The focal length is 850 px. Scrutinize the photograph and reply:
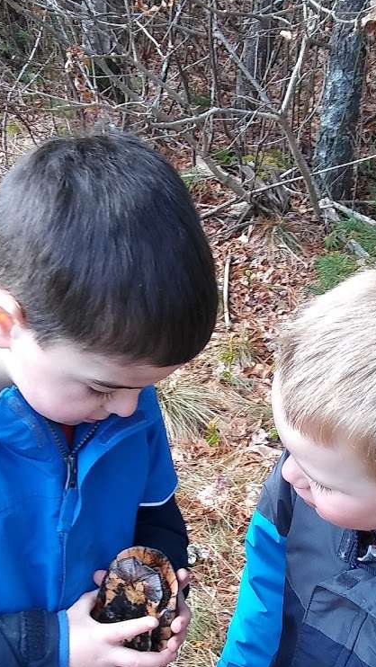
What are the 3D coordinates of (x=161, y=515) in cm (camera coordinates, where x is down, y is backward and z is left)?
(43, -197, 6)

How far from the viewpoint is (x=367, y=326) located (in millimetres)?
1486

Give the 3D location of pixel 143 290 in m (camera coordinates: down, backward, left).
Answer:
(-0.06, -1.37, 0.07)

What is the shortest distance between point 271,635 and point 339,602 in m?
0.41

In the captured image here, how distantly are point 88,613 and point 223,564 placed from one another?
234cm

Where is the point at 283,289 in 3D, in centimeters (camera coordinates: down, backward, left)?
(-27, -572, -62)

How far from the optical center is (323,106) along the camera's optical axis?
6.20 meters

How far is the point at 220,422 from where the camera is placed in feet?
15.3

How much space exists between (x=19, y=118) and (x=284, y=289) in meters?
2.87

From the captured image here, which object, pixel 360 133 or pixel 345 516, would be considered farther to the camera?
pixel 360 133

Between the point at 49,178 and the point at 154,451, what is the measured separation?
0.69 metres

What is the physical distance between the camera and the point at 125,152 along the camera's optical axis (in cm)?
151

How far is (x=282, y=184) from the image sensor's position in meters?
6.05

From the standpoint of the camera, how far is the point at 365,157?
6013 millimetres

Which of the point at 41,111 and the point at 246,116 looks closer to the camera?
the point at 246,116

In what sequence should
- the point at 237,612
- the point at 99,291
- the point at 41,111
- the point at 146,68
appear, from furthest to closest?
the point at 41,111 > the point at 146,68 > the point at 237,612 > the point at 99,291

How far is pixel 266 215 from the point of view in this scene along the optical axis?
20.8ft

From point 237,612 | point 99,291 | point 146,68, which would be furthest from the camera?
point 146,68

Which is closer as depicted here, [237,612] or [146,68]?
[237,612]

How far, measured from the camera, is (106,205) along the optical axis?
1.41 metres

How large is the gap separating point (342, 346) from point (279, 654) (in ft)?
2.69

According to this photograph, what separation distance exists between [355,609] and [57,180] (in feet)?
3.19

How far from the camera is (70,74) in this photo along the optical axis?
665 centimetres
